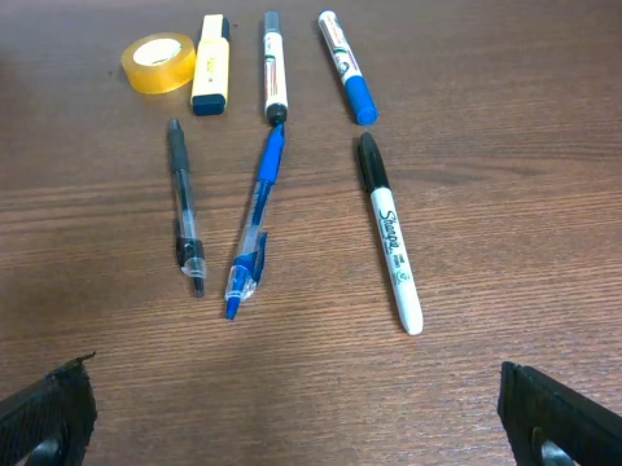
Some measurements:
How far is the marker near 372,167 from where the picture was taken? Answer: 256 millimetres.
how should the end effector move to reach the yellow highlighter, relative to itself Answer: 68 millimetres to the left / 31 millimetres up / 238 millimetres forward.
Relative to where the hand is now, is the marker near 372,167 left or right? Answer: Right.
